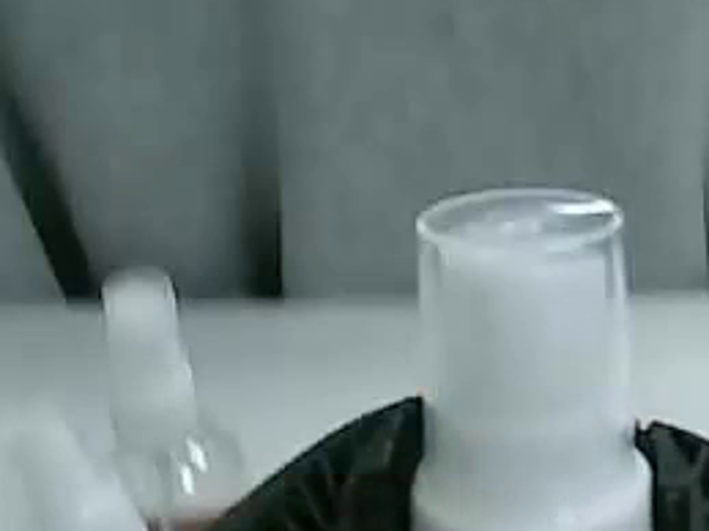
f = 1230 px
> I want to know how far the spot at (231,370) is from the spot at (56,42). Report lengths in cm. Digits only.
15.1
> Please report the distance between the lens and the spot at (56,42). Report lengths in cm. Digits only.
52.8
> How much distance separates the camera from the spot at (149,450) (cm)? Digits only.
34.0
> What's the depth of the spot at (406,332) in this frame (cm)? Digits only.
54.0
> Let me know the depth of the spot at (12,272). Report lengths in cm. Digits only.
59.9
